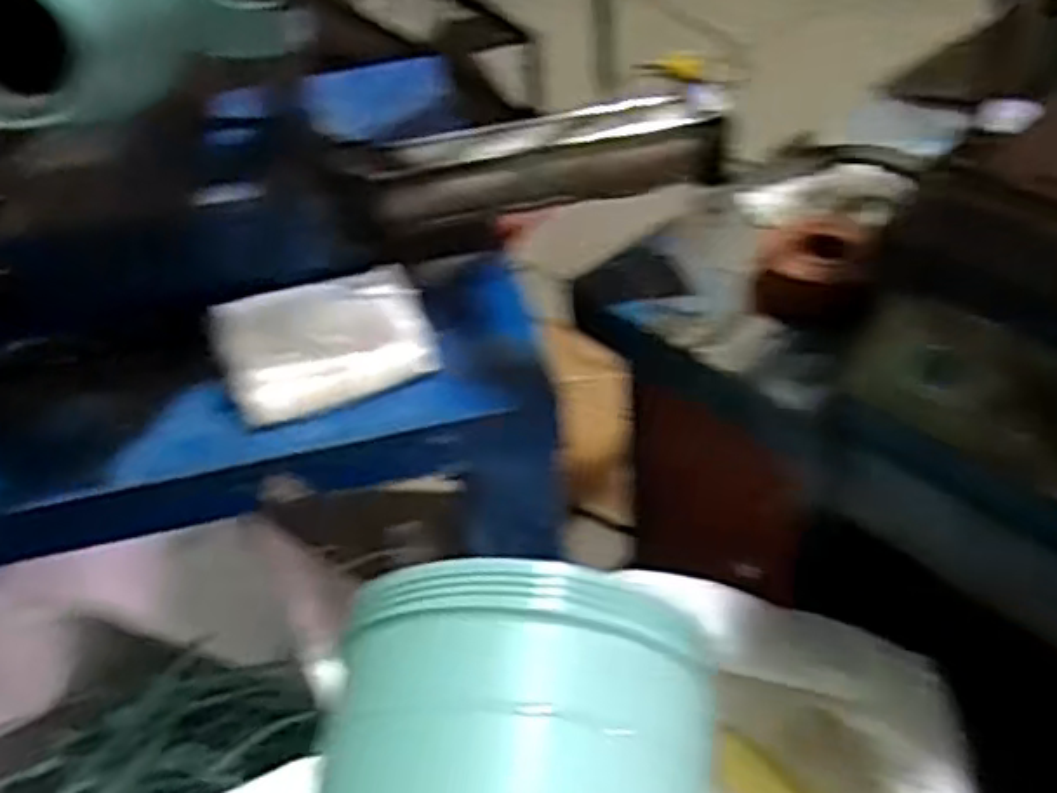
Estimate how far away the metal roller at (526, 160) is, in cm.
74.4
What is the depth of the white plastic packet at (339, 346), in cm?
63.2
